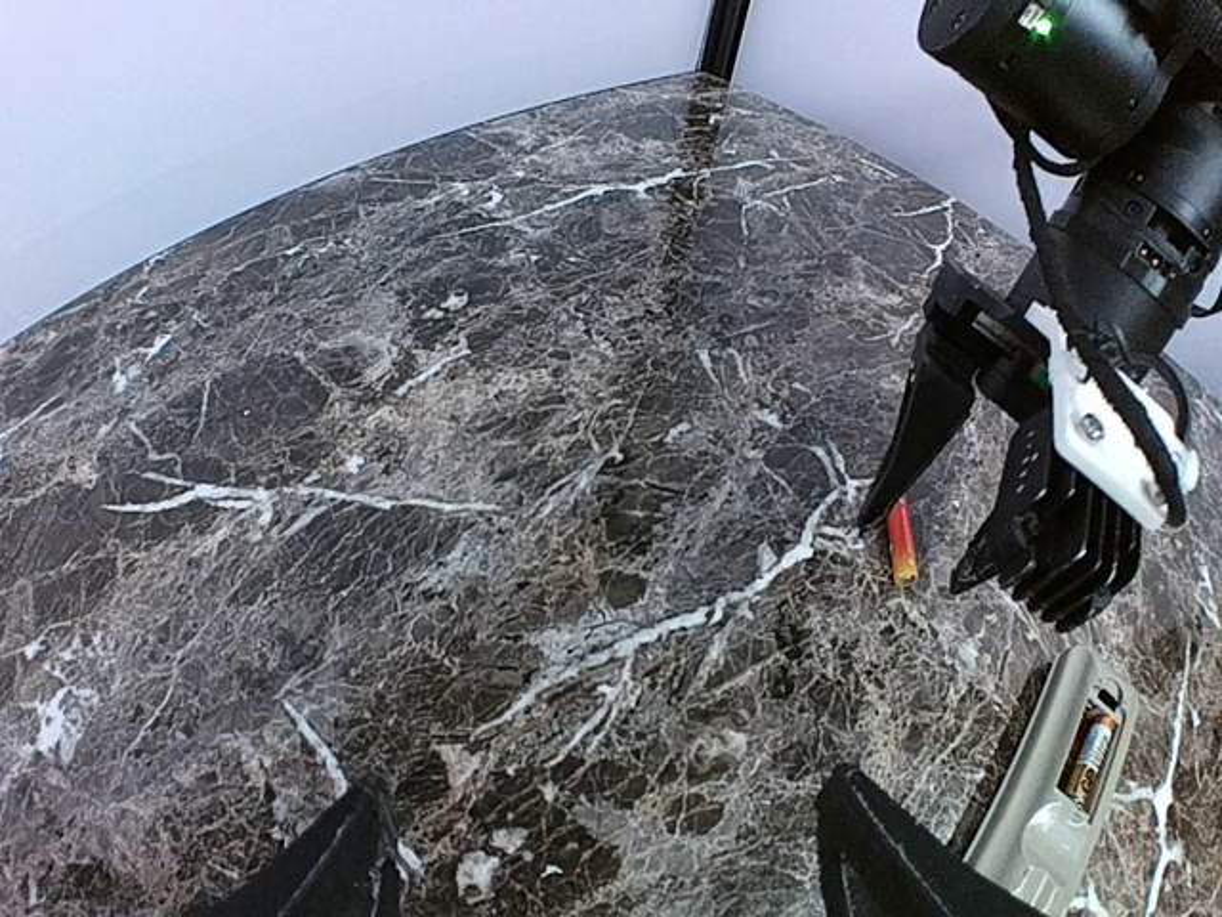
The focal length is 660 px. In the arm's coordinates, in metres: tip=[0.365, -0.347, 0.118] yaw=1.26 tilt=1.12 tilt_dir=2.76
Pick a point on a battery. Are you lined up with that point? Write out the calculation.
Battery: pixel (1079, 788)
Spot straight below the gripper: (563, 861)
Offset right in the picture ≈ 0.187 m
Offset up in the picture ≈ 0.000 m
Picture right, in the arm's axes = (cos(yaw), sin(yaw)) = (cos(1.26), sin(1.26)) = (0.306, 0.952)
Picture up, in the arm's axes = (-sin(yaw), cos(yaw)) = (-0.952, 0.306)
Move = offset right · picture right + offset up · picture up = 0.187 · (0.306, 0.952) + 0.000 · (-0.952, 0.306) = (0.057, 0.178) m
Target = tip + move = (0.365, -0.347) + (0.057, 0.178) = (0.422, -0.169) m
Distance to move = √(0.057² + 0.178²) = 0.187 m
Lined up (within 0.02 m)? 0.187 ≥ 0.02, so no
